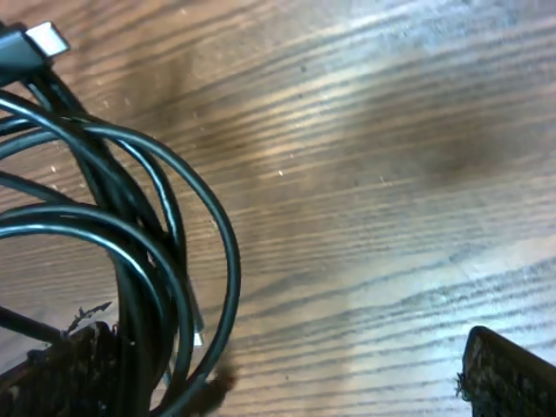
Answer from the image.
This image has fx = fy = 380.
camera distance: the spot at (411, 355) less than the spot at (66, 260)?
Yep.

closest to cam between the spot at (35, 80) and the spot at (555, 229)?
The spot at (35, 80).

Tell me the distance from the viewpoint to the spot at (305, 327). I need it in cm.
About 17.9 centimeters.

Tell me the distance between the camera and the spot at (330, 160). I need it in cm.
About 15.1 centimeters.

